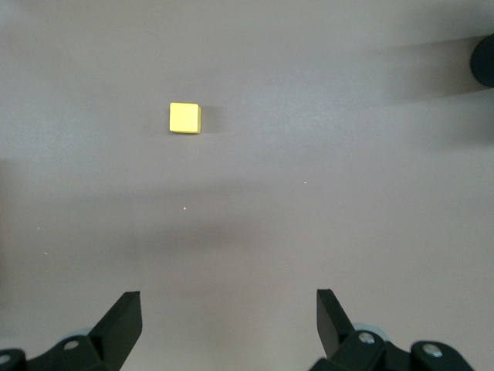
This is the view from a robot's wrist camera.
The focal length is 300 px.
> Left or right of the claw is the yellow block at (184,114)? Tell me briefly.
Left, no doubt.
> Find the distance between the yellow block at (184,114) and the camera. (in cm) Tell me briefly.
The camera is 52.8 cm from the yellow block at (184,114).
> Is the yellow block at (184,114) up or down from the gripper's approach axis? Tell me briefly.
It's up.
